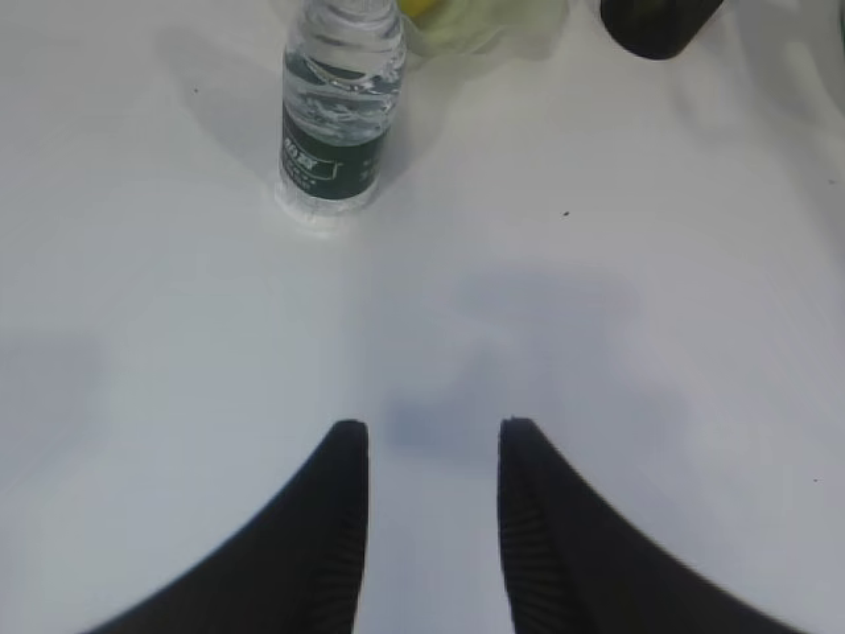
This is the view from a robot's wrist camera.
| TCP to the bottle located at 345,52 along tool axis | 20.0 centimetres |
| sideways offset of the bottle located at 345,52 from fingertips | left 3.7 centimetres |
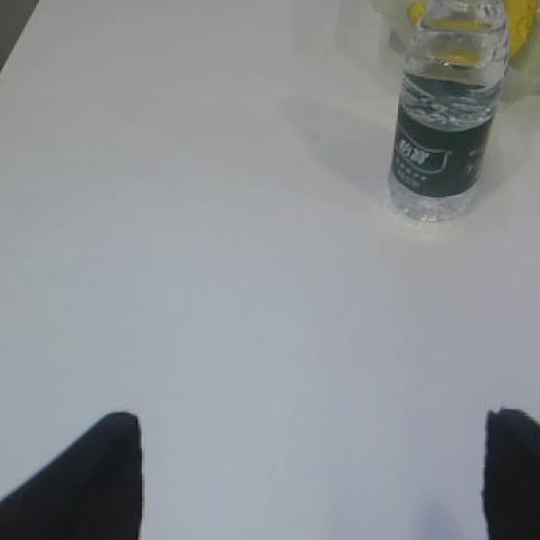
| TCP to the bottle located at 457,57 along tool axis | 29.0 centimetres |
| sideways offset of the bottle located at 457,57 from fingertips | right 8.0 centimetres |
